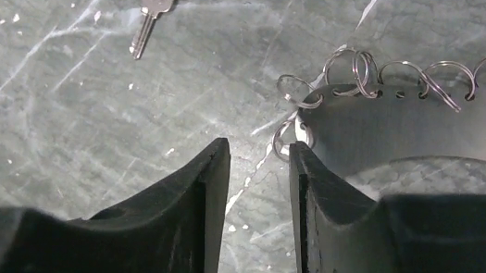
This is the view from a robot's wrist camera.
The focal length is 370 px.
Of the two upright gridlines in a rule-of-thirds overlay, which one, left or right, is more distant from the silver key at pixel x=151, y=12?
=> Right
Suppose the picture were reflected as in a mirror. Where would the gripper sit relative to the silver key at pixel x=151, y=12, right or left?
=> Left
